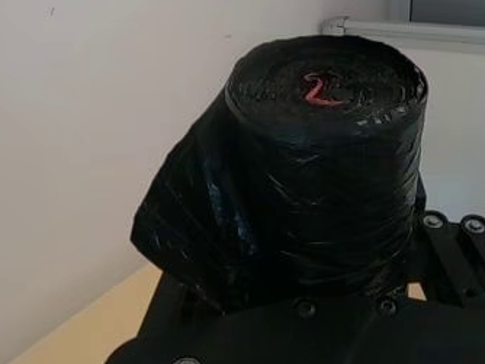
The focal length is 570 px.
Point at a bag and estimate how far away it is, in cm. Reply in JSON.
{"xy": [320, 168], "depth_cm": 11.1}
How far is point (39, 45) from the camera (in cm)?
38.6
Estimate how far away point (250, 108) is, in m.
0.115
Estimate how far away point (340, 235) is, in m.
0.121
